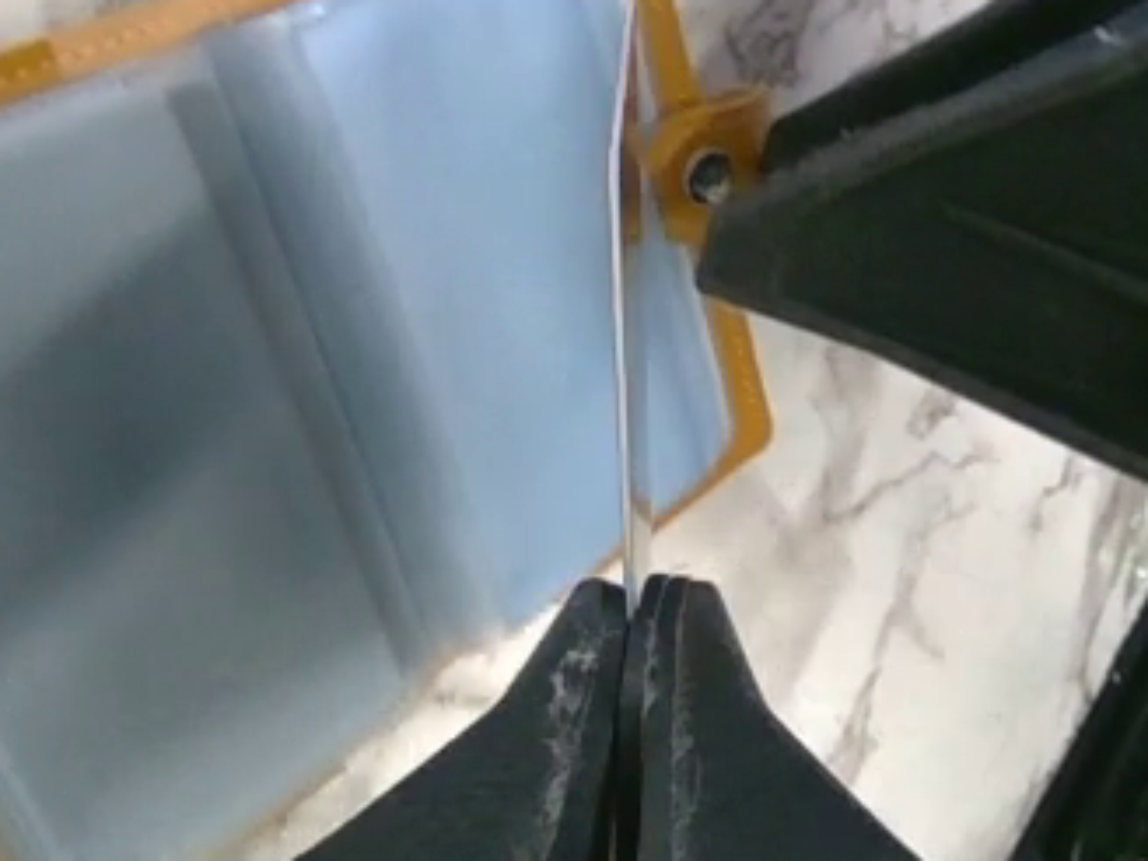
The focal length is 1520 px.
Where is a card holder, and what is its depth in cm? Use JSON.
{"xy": [82, 369], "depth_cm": 17.6}
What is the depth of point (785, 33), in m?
0.28
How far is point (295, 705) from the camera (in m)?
0.20
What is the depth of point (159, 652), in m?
0.18
